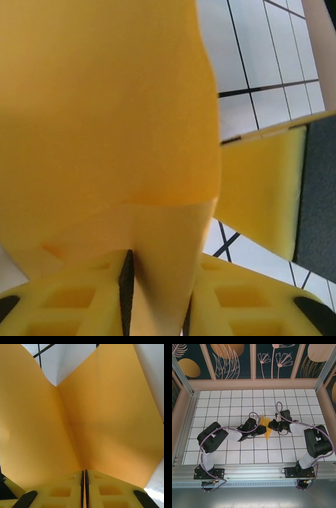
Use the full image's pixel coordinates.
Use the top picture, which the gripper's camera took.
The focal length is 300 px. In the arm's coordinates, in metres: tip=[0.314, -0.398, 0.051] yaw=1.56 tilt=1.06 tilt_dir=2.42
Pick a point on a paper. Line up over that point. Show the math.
Paper: pixel (62, 84)
Spot straight below the gripper: (85, 258)
Offset right in the picture ≈ -0.017 m
Offset up in the picture ≈ 0.068 m
Picture right, in the arm's axes = (cos(yaw), sin(yaw)) = (cos(1.56), sin(1.56)) = (0.011, 1.000)
Picture up, in the arm's axes = (-sin(yaw), cos(yaw)) = (-1.000, 0.011)
Move = offset right × picture right + offset up × picture up = -0.017 × (0.011, 1.000) + 0.068 × (-1.000, 0.011) = (-0.068, -0.016) m
Goal = tip + move = (0.314, -0.398) + (-0.068, -0.016) = (0.246, -0.414) m
Distance to move = √((-0.068)² + (-0.016)²) = 0.070 m
Lined up before moving (within 0.02 m)? 0.070 ≥ 0.02, so no
